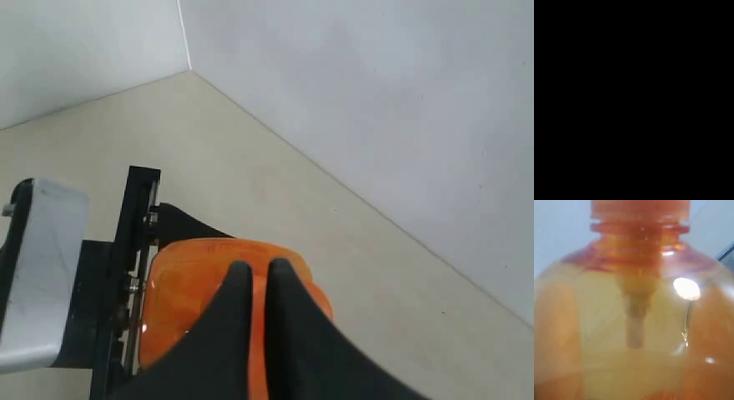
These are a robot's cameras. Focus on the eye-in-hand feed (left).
Which one is farther, camera-wise: the spot at 303,387 or the spot at 258,112? the spot at 258,112
Tell me the distance from the camera to the spot at 62,331. roughly 196 mm
Compute the depth difference, the spot at 109,70 minus the spot at 460,271. roughly 348 mm
Could you estimate how far the spot at 444,22 is from the camera? roughly 352 mm
